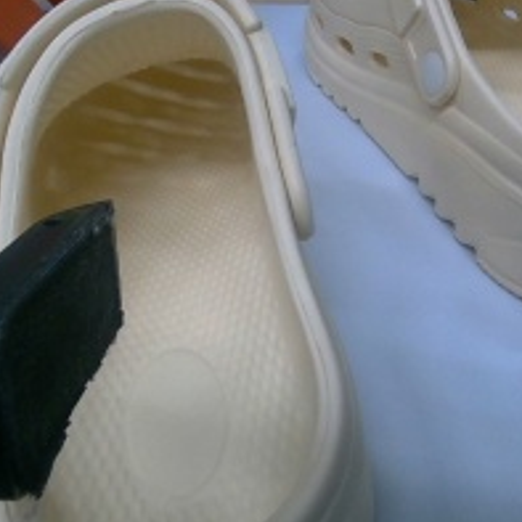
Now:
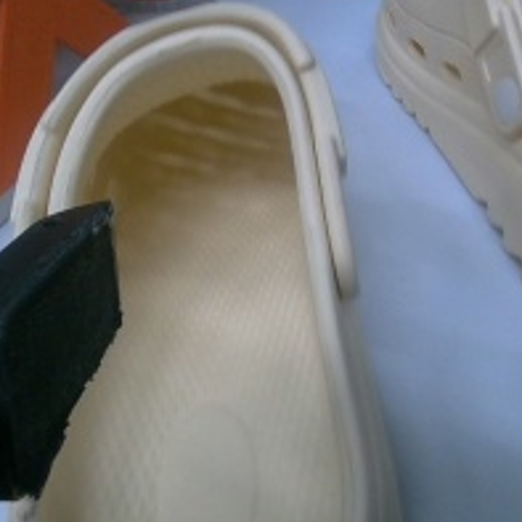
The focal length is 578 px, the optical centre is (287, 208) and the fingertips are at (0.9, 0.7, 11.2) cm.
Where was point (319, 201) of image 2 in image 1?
[274, 147]
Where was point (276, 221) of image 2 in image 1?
[224, 192]
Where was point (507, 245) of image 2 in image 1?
[439, 211]
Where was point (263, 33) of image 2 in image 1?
out of view
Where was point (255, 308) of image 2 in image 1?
[212, 266]
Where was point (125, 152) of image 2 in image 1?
[64, 142]
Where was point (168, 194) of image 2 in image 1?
[111, 178]
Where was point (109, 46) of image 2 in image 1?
[61, 8]
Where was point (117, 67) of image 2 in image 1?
[71, 27]
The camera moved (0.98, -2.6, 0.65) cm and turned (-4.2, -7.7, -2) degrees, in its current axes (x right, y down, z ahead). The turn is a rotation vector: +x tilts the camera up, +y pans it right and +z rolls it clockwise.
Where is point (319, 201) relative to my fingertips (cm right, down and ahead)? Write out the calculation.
In image 1: (274, 147)
Lens distortion: small
Without the rotation = (274, 147) rotated by (4.2, 7.7, 2) degrees = (355, 104)
Disparity in y = 104 - 201 = -97 px
Pixels from centre = 104 - 208 = -104 px
Depth = (focal length × move down - pixels from centre × move ahead) / disparity = (578 × (-2.6) - (-104) × 0.65) / (-97) = (-1502.8 - (-67.6)) / (-97) = -1435.2 / (-97) = 14.8 cm
Right of the camera = (x - centre x) × depth / focal length = (319 - 287) × 14.8 / 578 = 0.8 cm
Down from the camera = (y - centre y) × depth / focal length = (201 - 208) × 14.8 / 578 = -0.2 cm
Offset = (right, down, depth) - fingertips = (0.8, -0.2, 14.8) - (0.9, 0.7, 11.2) = (-0.1, -0.9, 3.6) cm
Would the fingertips close on that exact spot? no
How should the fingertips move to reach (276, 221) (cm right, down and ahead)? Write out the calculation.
In image 1: (224, 192)
Lens distortion: small
Without the rotation = (224, 192) rotated by (4.2, 7.7, 2) degrees = (303, 149)
Disparity in y = 149 - 221 = -72 px
Pixels from centre = 149 - 208 = -59 px
Depth = (focal length × move down - pixels from centre × move ahead) / disparity = (578 × (-2.6) - (-59) × 0.65) / (-72) = (-1502.8 - (-38.35)) / (-72) = -1464.45 / (-72) = 20.3 cm
Right of the camera = (x - centre x) × depth / focal length = (276 - 287) × 20.3 / 578 = -0.4 cm
Down from the camera = (y - centre y) × depth / focal length = (221 - 208) × 20.3 / 578 = 0.5 cm
Offset = (right, down, depth) - fingertips = (-0.4, 0.5, 20.3) - (0.9, 0.7, 11.2) = (-1.3, -0.2, 9.1) cm
Would the fingertips close on that exact spot? no
